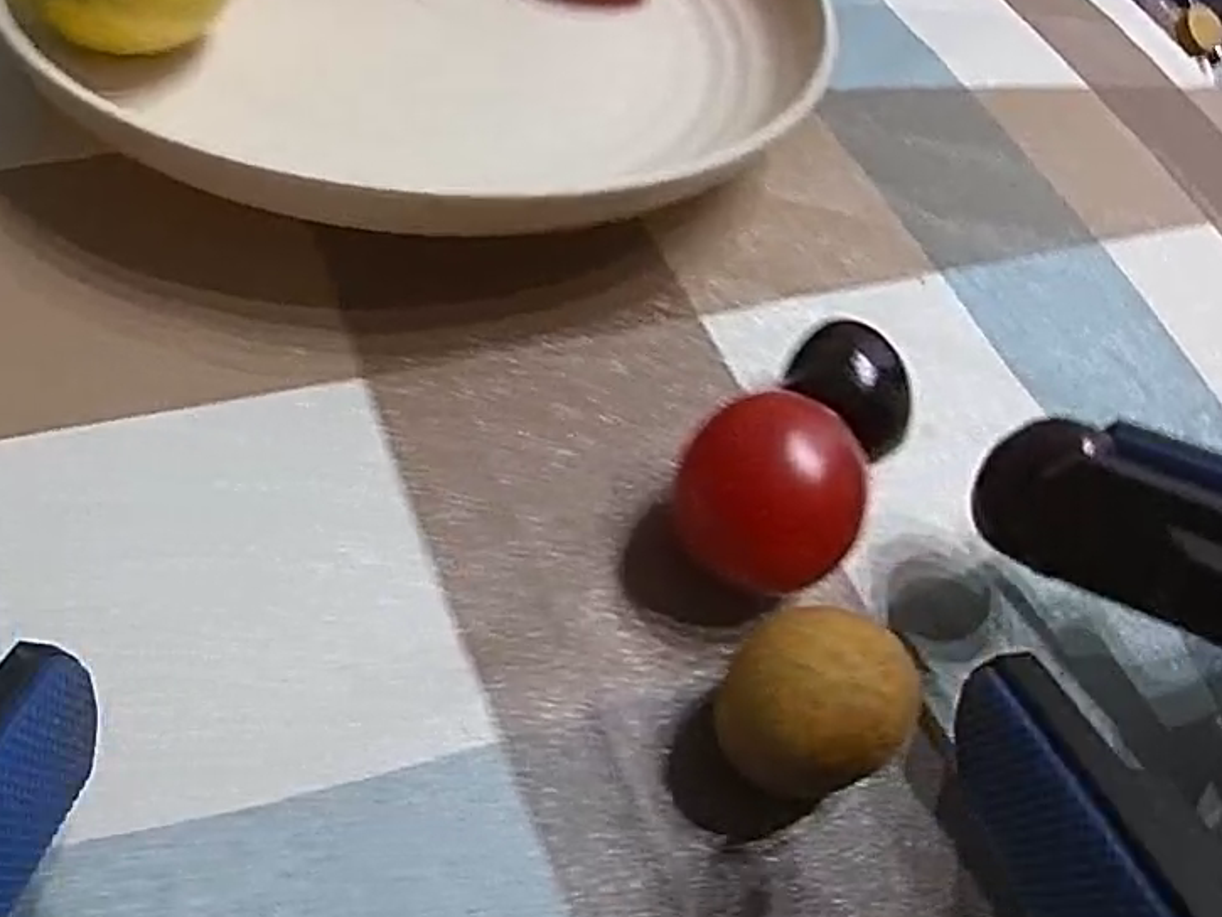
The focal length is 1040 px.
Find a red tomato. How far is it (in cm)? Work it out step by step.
Pixel: (771, 487)
Endpoints: (720, 576), (821, 407)
Size in pixels = sqrt((821 - 720)**2 + (576 - 407)**2) = 197 px
Physical size ~ 3.2 cm
Depth = focal length * physical size / size in pixels = 1040 * 3.2 / 197 = 16.9 cm
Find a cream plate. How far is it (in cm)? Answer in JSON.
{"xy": [396, 69], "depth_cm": 24.0}
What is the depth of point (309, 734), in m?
0.143
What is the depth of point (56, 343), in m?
0.176
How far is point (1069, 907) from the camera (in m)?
0.076
